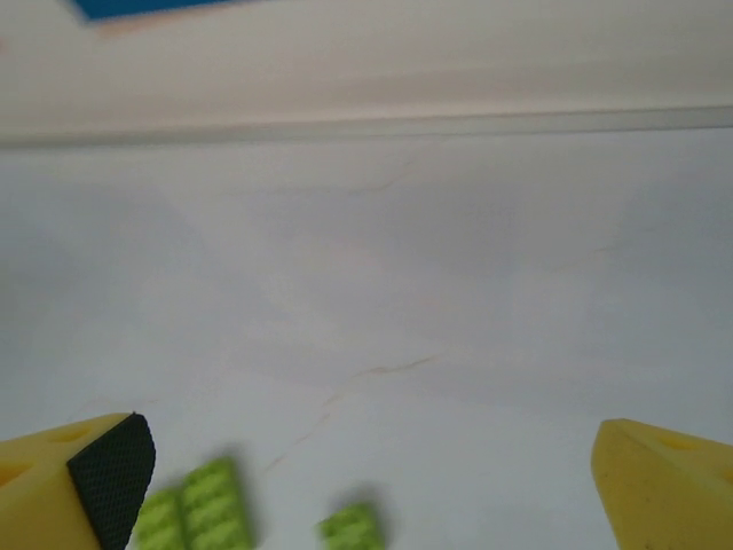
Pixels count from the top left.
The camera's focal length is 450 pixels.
[request] To crop this photo so the lime-green brick at (158, 527) is cut out but the green toy block at (352, 527) stays in, which side should be trimmed: right or left?
[reply] Left.
[request] Trimming the picture from its left side, which would disappear sooner: the lime-green brick at (158, 527) or the green toy block at (352, 527)?
[reply] The lime-green brick.
